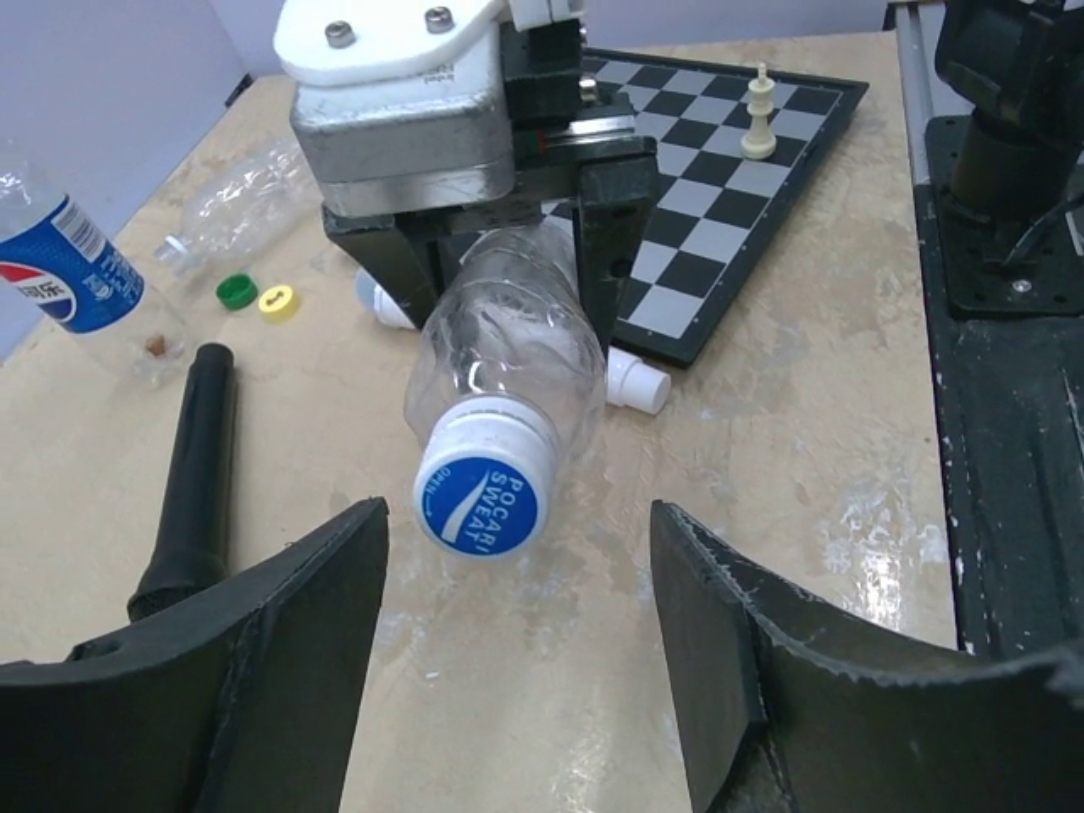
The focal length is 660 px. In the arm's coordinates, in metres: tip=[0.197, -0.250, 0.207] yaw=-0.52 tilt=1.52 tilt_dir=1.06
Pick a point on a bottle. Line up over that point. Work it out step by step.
Bottle: at (61, 263)
Spot straight below the gripper: (516, 520)
Error right in the picture ~ -0.313 m
Error up in the picture ~ 0.251 m
Picture right, in the arm's axes = (cos(yaw), sin(yaw)) = (cos(-0.52), sin(-0.52)) = (0.868, -0.497)
Picture up, in the arm's axes = (-sin(yaw), cos(yaw)) = (0.497, 0.868)
Move = error right * picture right + error up * picture up = -0.313 * (0.868, -0.497) + 0.251 * (0.497, 0.868) = (-0.147, 0.373) m
Goal = tip + move = (0.197, -0.250) + (-0.147, 0.373) = (0.050, 0.123) m
Distance to move = sqrt((-0.147)**2 + 0.373**2) = 0.401 m
Lined up to begin with (within 0.02 m)? 0.401 >= 0.02, so no
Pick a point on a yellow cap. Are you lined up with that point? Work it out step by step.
Yellow cap: at (280, 304)
Spot straight below the gripper: (516, 520)
Error right in the picture ~ -0.242 m
Error up in the picture ~ 0.311 m
Picture right, in the arm's axes = (cos(yaw), sin(yaw)) = (cos(-0.52), sin(-0.52)) = (0.868, -0.497)
Picture up, in the arm's axes = (-sin(yaw), cos(yaw)) = (0.497, 0.868)
Move = error right * picture right + error up * picture up = -0.242 * (0.868, -0.497) + 0.311 * (0.497, 0.868) = (-0.055, 0.390) m
Goal = tip + move = (0.197, -0.250) + (-0.055, 0.390) = (0.142, 0.140) m
Distance to move = sqrt((-0.055)**2 + 0.390**2) = 0.394 m
Lined up (within 0.02 m)? 0.394 >= 0.02, so no
